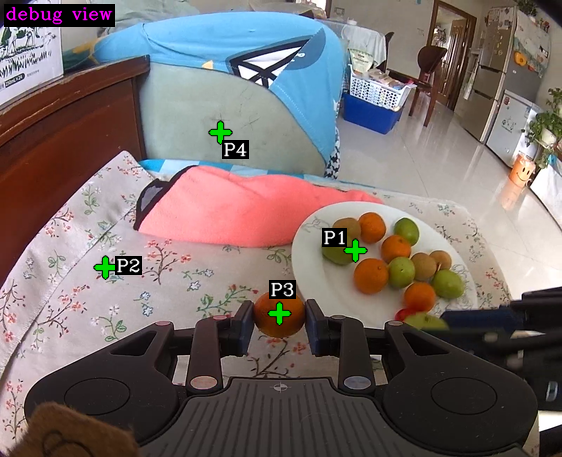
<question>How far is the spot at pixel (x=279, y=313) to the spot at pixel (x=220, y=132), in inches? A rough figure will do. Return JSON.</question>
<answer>{"value_in": 13}</answer>
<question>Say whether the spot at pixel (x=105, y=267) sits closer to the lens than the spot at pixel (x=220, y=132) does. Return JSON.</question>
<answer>{"value": true}</answer>
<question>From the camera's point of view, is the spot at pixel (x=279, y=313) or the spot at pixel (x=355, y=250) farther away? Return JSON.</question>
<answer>{"value": "spot at pixel (x=355, y=250)"}</answer>
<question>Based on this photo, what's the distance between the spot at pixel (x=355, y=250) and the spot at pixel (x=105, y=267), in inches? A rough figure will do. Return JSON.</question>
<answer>{"value_in": 10}</answer>
